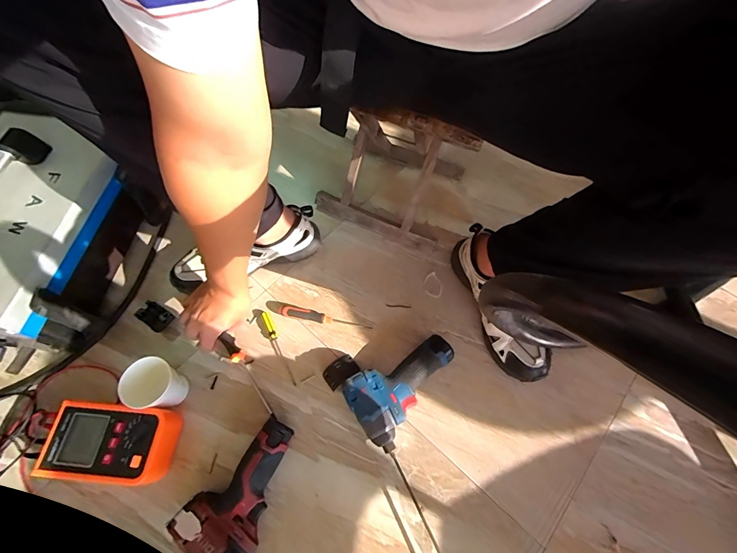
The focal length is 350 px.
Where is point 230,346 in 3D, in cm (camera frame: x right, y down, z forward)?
(-23.6, 12.0, 59.4)

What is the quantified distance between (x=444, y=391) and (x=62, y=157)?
30.82 inches

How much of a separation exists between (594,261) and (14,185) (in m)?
0.872

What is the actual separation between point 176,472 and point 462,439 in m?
0.452

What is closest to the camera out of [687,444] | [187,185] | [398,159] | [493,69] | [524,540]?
[187,185]

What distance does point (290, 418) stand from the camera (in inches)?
22.31

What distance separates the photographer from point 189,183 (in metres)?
0.301

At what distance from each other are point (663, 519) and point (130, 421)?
81.8 centimetres

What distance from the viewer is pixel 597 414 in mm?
578

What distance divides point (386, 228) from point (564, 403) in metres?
0.451

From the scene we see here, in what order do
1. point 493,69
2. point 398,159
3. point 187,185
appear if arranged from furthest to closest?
1. point 398,159
2. point 493,69
3. point 187,185

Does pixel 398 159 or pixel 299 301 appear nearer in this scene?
pixel 299 301

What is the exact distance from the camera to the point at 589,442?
560mm

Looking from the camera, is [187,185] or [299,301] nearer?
[187,185]

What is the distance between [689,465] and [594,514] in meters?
0.195

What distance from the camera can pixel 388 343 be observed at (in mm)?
625

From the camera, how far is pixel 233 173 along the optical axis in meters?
0.314

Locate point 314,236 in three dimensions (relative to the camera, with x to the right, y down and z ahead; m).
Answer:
(-0.105, -0.078, 0.677)

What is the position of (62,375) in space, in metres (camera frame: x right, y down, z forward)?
(-0.527, 0.170, 0.599)

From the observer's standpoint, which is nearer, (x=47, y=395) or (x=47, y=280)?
(x=47, y=280)

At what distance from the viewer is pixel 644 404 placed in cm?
59.4

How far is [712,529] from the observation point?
527 mm

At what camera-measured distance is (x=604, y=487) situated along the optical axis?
53.4 cm
